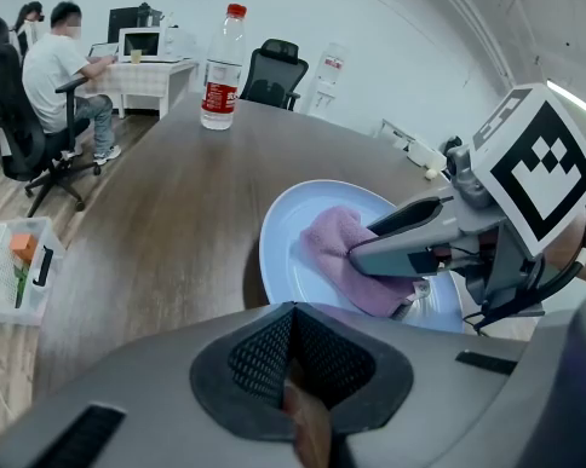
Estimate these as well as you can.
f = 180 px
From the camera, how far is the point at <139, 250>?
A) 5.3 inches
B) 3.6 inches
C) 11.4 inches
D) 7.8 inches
A)
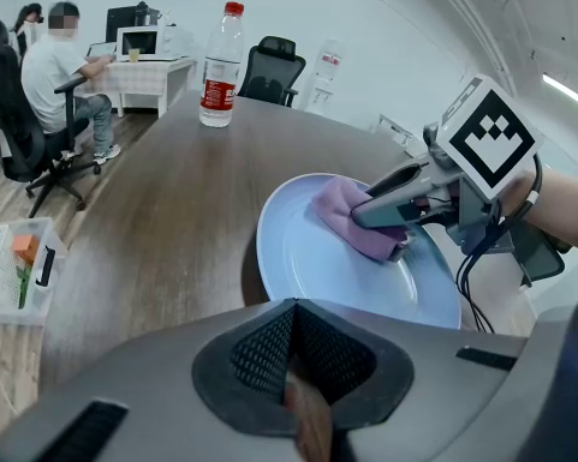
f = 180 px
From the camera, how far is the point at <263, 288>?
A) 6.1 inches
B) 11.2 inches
A)
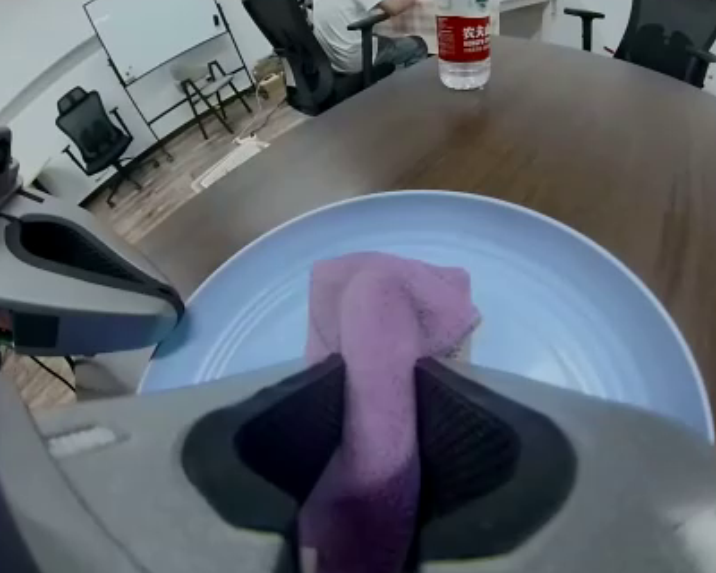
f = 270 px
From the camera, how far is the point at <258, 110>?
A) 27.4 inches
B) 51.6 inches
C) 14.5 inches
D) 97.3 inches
D)
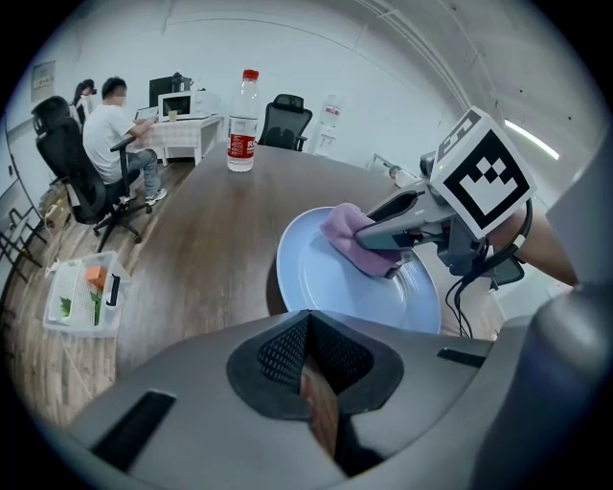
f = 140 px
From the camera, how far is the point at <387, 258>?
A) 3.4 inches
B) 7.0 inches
B)
